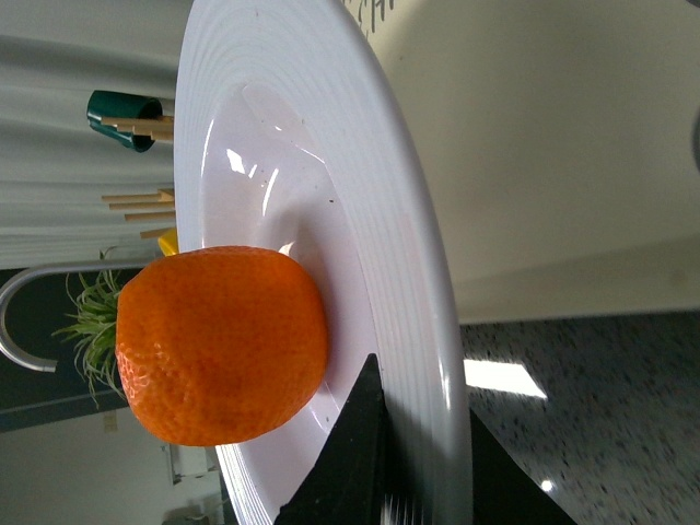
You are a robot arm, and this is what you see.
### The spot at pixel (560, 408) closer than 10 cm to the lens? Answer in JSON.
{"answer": false}

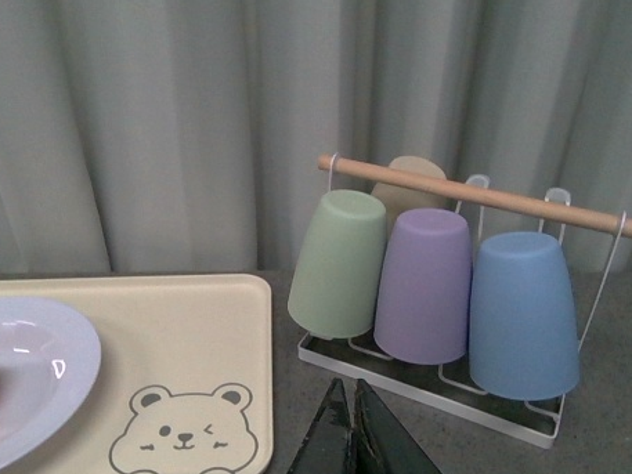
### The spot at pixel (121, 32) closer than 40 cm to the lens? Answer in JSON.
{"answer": false}

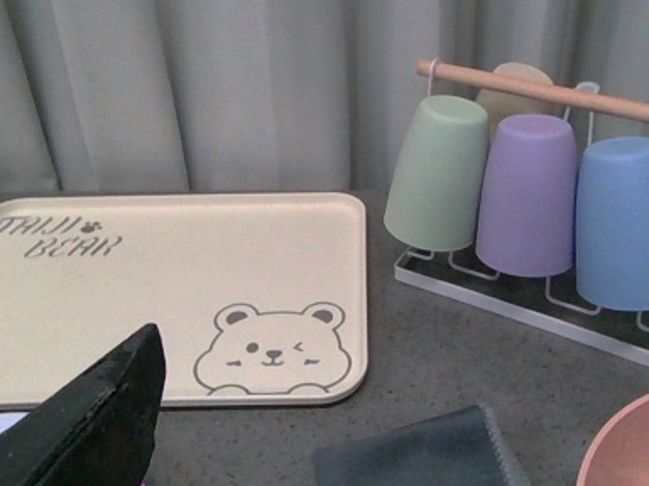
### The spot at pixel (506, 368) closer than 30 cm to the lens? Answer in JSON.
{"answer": false}

